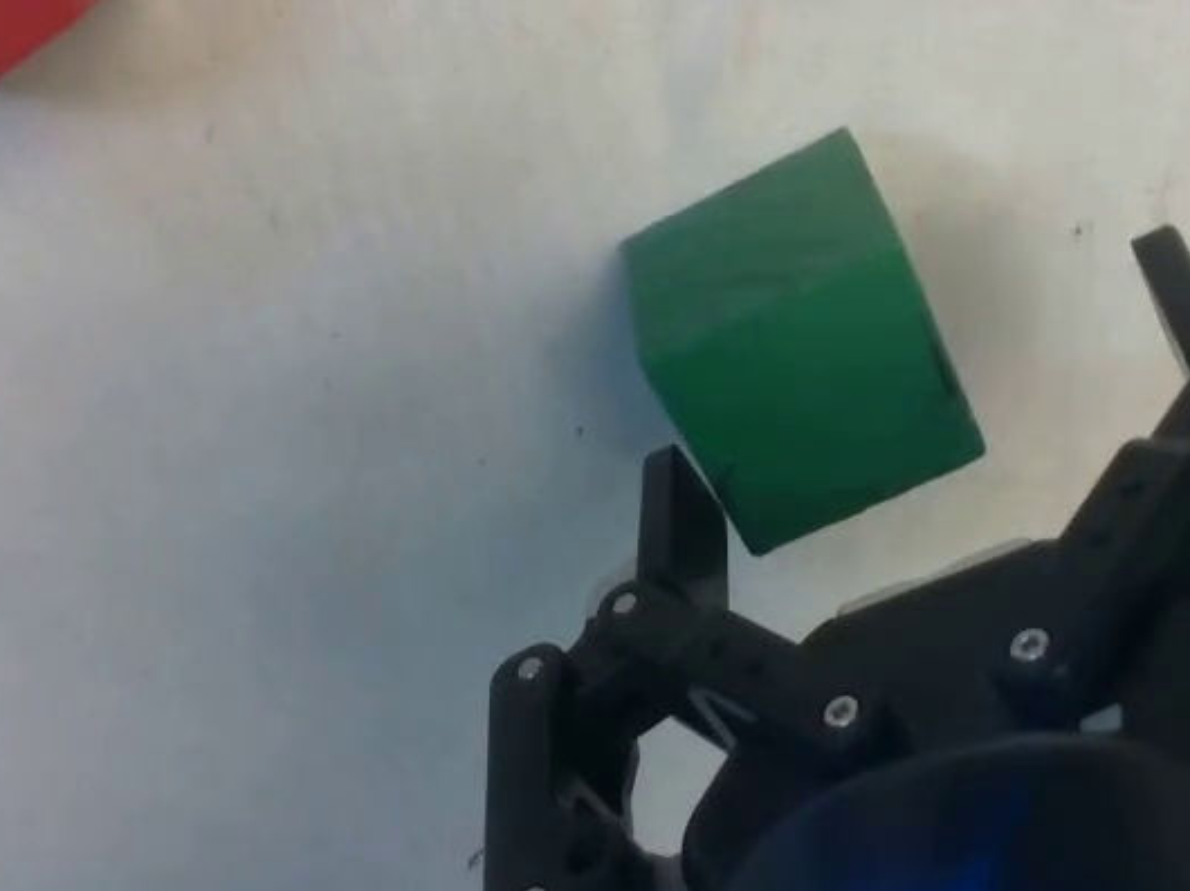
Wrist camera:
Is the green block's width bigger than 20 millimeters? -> yes
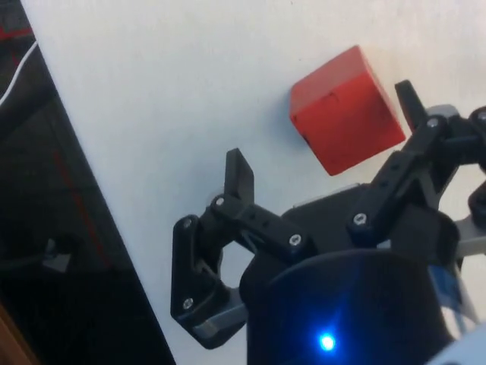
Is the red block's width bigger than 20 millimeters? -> yes
